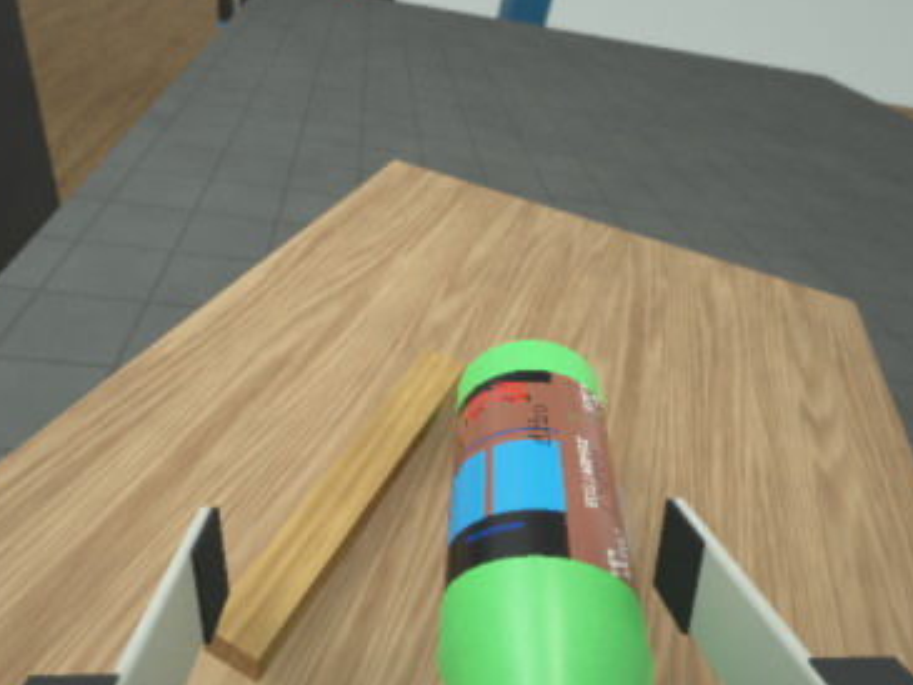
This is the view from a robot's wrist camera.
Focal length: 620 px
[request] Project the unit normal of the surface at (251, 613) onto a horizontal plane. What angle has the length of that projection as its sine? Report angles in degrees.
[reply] 0
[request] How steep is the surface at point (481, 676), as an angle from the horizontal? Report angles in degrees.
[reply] 58
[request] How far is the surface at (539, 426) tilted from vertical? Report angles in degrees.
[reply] 79
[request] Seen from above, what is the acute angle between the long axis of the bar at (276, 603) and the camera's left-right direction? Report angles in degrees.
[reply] 68
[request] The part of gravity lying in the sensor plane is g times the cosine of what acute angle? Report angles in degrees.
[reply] 36
